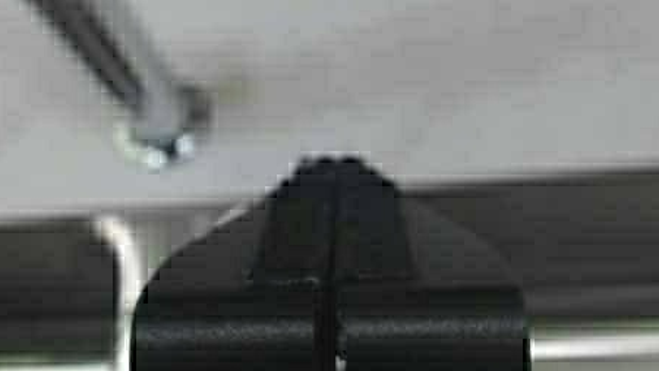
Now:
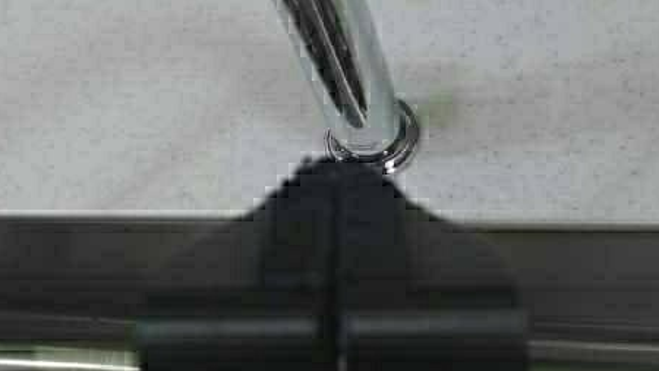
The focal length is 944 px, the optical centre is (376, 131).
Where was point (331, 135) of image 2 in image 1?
[120, 124]
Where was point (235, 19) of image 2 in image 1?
[23, 14]
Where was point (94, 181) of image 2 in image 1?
out of view
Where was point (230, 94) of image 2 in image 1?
[21, 91]
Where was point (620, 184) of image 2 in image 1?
[401, 145]
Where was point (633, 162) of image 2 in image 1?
[414, 122]
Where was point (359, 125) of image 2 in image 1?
[140, 112]
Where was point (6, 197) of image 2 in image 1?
out of view
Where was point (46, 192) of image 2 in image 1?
out of view
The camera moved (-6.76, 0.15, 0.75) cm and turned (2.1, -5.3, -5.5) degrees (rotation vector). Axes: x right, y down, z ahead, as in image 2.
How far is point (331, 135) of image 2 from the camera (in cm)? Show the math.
Same point in image 1: (120, 124)
Lens distortion: small
Without the rotation = (120, 124) rotated by (-2.1, 5.3, 5.5) degrees = (212, 138)
Parallax in x = 212 - 331 = -119 px
Pixels from centre = 212 - 376 = -164 px
Depth = (focal length * move right - pixels from centre * move ahead) / parallax = (944 * (-6.76) - (-164) * 0.75) / (-119) = (-6381.44 - (-123)) / (-119) = -6258.44 / (-119) = 52.6 cm
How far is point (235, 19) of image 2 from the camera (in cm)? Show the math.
Same point in image 1: (23, 14)
Lens distortion: small
Without the rotation = (23, 14) rotated by (-2.1, 5.3, 5.5) degrees = (131, 24)
Parallax in x = 131 - 235 = -104 px
Pixels from centre = 131 - 376 = -245 px
Depth = (focal length * move right - pixels from centre * move ahead) / parallax = (944 * (-6.76) - (-245) * 0.75) / (-104) = (-6381.44 - (-183.75)) / (-104) = -6197.69 / (-104) = 59.6 cm
